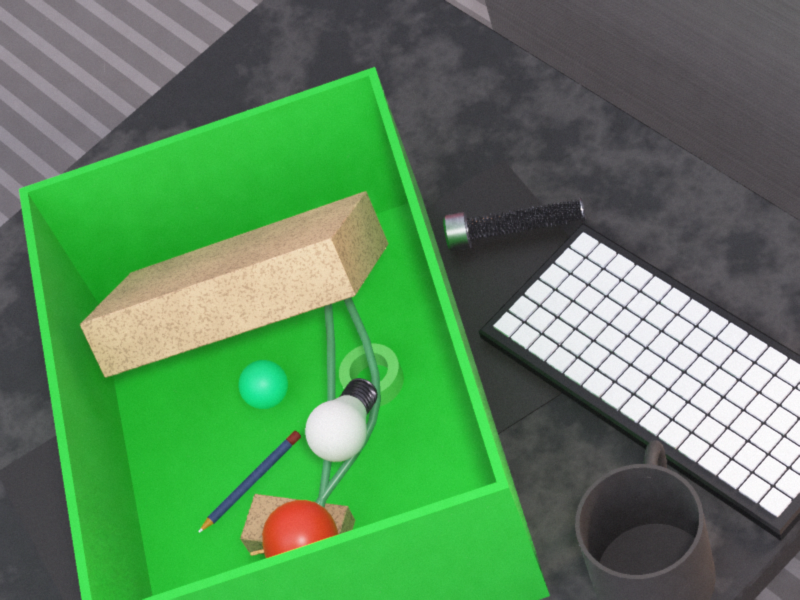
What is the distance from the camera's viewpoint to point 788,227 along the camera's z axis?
1549mm

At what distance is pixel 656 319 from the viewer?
1507 millimetres

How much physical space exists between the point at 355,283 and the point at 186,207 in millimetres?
231

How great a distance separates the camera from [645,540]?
1.420 metres

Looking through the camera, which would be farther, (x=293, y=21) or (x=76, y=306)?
(x=293, y=21)

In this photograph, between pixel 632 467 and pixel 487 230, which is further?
pixel 487 230

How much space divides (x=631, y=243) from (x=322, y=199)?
0.261 metres

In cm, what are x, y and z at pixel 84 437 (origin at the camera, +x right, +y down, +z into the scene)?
(-23.7, 10.3, 144.1)

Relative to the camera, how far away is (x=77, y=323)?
1547mm

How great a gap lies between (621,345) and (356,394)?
21.6 cm

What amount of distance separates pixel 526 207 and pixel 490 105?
0.399ft

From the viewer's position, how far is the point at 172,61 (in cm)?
265.3

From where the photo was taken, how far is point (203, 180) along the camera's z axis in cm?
156.4

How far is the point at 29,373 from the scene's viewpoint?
1642mm

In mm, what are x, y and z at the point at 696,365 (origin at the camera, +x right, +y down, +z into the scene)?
(228, 50, 1476)

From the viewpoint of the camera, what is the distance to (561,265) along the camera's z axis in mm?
1557

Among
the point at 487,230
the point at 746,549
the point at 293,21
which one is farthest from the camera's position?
the point at 293,21
